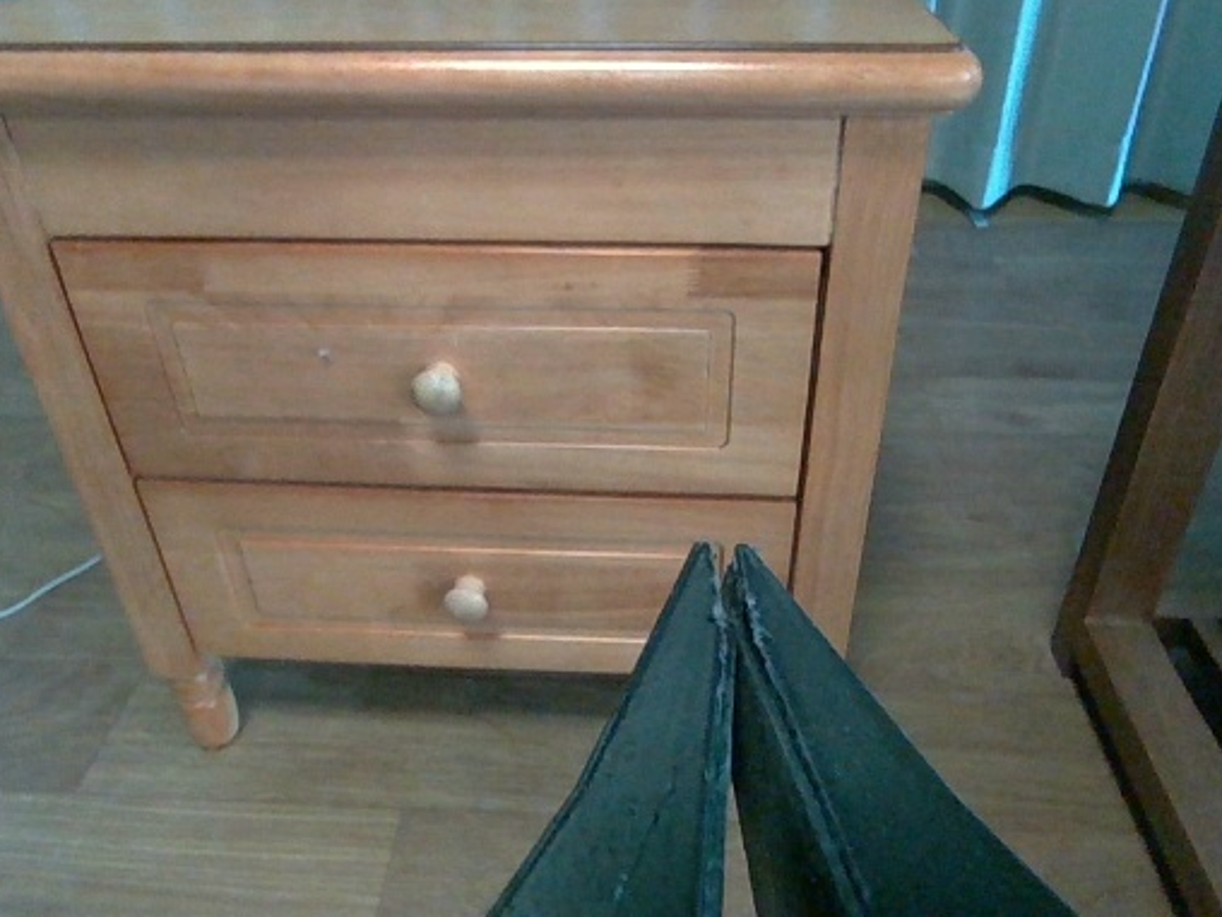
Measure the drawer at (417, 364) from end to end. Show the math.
Actual size ≈ 36.8 cm
Edge pixels: (90, 357), (806, 373)
Apparent size = √((806 - 90)² + (373 - 357)²) = 716 px
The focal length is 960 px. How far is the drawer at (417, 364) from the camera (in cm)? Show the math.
Distance from the camera = focal length × actual size / apparent size = 960 × 36.8 / 716 = 49.3 cm
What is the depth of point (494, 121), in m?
0.42
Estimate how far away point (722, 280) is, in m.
0.45
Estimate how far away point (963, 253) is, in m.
1.32
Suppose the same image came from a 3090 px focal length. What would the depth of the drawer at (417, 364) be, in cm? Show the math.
Distance from the camera = focal length × actual size / apparent size = 3090 × 36.8 / 716 = 158.8 cm
